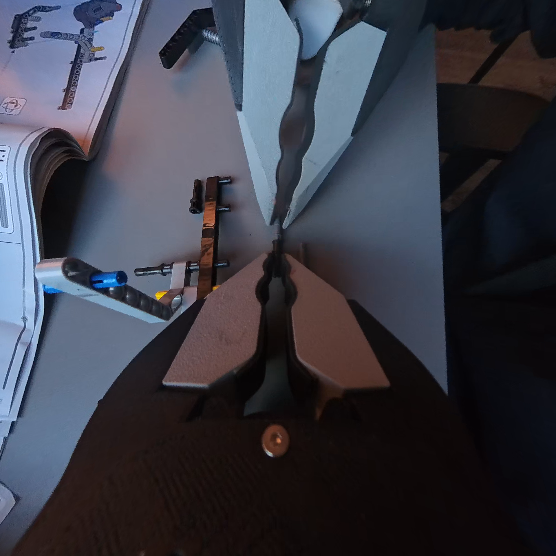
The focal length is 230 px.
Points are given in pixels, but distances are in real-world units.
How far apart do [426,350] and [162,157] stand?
8.69 inches

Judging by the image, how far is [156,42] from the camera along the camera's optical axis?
193 mm

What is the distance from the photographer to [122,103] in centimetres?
17.9

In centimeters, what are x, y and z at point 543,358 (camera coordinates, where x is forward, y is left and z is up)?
(12.9, -14.7, -4.5)

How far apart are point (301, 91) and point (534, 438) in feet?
0.897

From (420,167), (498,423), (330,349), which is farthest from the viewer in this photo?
(420,167)

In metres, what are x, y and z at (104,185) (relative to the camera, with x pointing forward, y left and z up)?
(0.162, 0.121, 0.064)

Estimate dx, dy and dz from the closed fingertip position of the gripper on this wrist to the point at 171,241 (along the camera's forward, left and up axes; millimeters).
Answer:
(3, 70, 9)

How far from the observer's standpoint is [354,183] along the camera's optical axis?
17.1 cm

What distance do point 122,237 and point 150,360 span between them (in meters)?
0.117

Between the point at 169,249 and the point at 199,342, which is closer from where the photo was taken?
the point at 199,342

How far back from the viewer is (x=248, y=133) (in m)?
0.121

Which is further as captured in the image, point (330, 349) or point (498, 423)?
point (498, 423)

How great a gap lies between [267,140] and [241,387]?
0.117 m

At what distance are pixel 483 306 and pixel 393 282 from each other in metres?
0.072

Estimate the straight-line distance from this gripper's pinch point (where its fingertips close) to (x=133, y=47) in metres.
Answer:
0.214

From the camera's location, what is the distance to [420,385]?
0.064m

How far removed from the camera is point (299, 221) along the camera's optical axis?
0.162 metres

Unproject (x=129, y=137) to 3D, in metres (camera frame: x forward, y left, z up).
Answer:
(0.172, 0.110, 0.103)

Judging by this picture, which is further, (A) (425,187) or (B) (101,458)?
(A) (425,187)

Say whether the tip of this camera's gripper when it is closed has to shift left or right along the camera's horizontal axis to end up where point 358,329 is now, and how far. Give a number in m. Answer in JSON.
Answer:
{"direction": "right", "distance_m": 0.028}

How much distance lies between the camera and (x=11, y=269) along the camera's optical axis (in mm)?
133

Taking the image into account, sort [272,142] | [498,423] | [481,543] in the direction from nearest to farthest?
[481,543]
[272,142]
[498,423]

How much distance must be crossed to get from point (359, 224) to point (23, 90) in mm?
268

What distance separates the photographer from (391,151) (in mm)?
178

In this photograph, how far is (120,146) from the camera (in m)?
0.169

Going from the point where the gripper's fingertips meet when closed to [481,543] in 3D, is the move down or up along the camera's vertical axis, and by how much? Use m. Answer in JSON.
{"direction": "down", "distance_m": 0.058}
